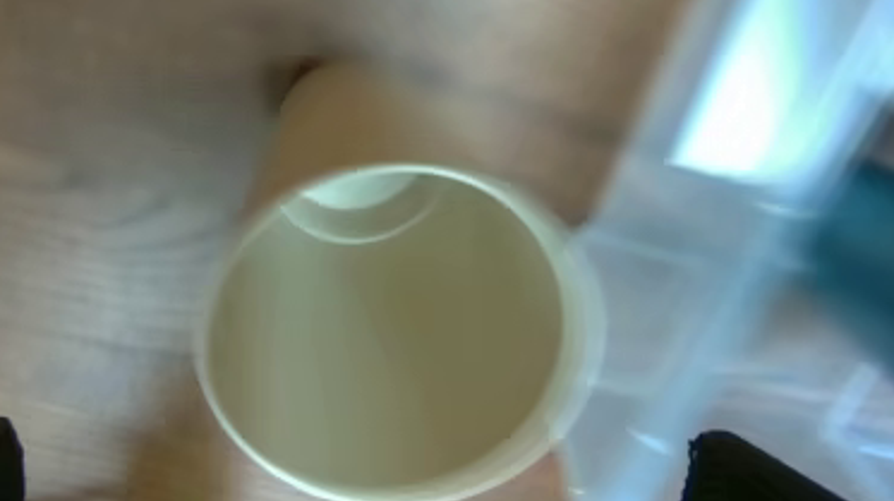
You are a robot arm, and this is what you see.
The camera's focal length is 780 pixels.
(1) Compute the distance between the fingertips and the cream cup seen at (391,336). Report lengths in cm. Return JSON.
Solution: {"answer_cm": 16.2}
